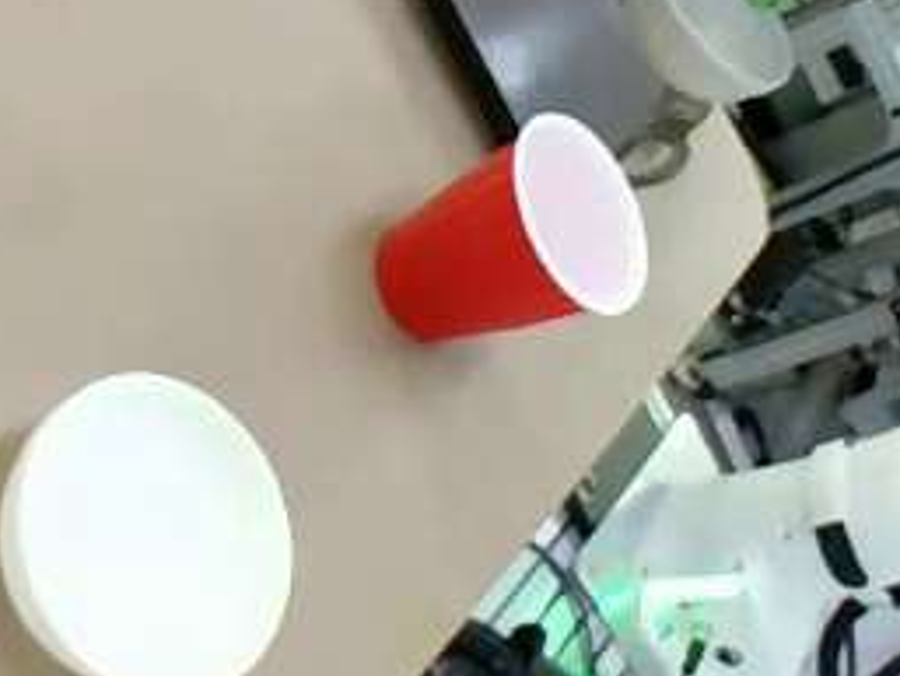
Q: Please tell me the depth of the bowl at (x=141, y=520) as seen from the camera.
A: 0.418 m
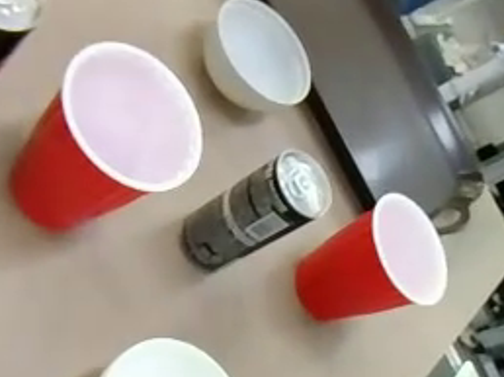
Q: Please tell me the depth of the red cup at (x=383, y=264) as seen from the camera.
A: 0.542 m
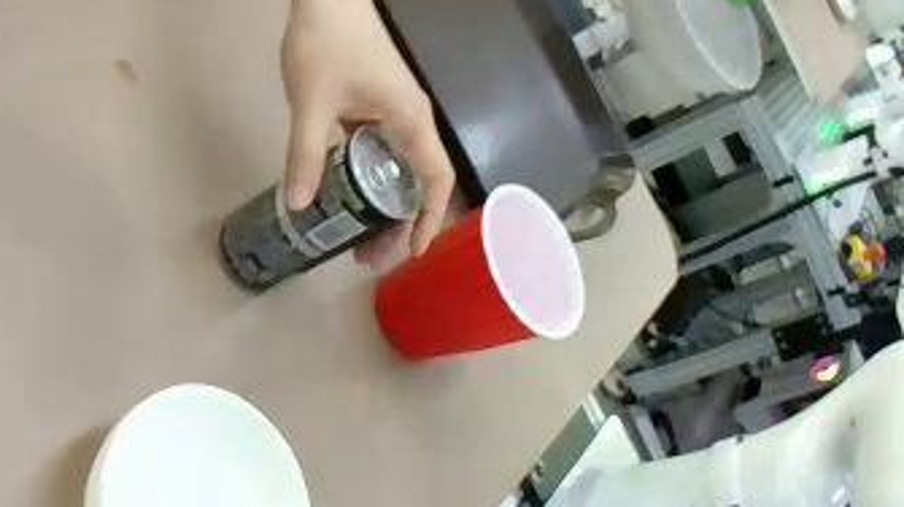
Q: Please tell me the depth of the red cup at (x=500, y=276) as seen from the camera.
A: 0.541 m
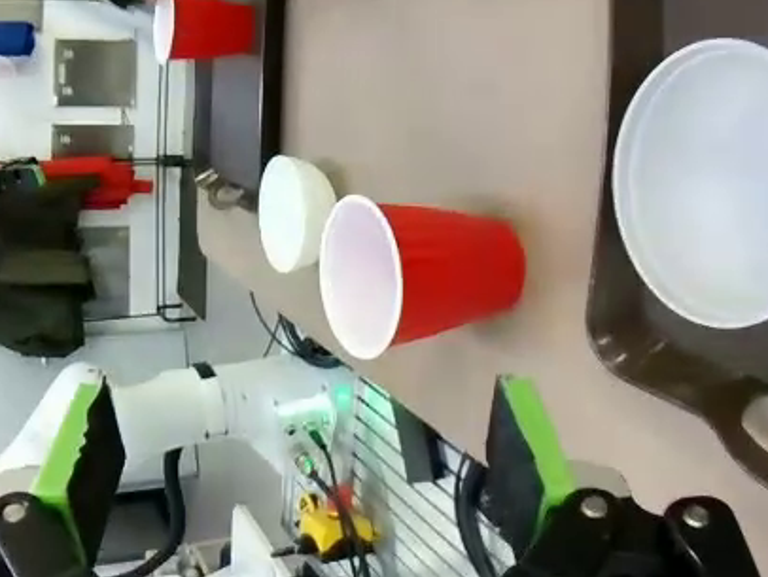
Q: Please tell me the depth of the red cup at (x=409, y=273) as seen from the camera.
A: 0.365 m
